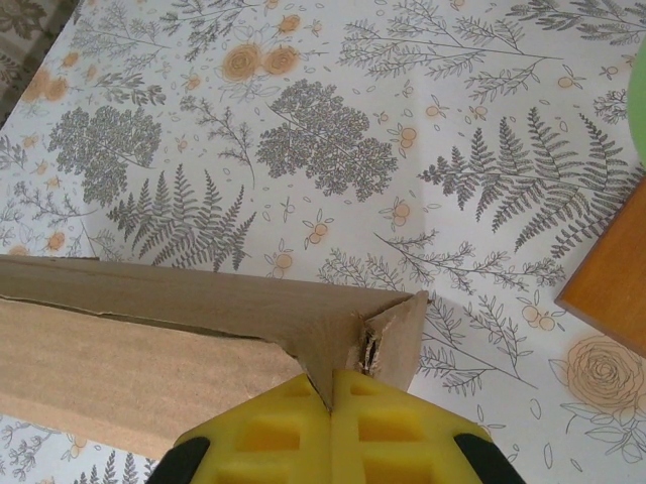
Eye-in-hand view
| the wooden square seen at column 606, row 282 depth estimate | 0.215 metres. |
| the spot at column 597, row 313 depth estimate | 0.213 metres. |
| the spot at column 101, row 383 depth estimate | 0.123 metres. |
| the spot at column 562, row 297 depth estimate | 0.221 metres. |
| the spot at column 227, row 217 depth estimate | 0.326 metres. |
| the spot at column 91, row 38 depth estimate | 0.446 metres. |
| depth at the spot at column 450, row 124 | 0.284 metres. |
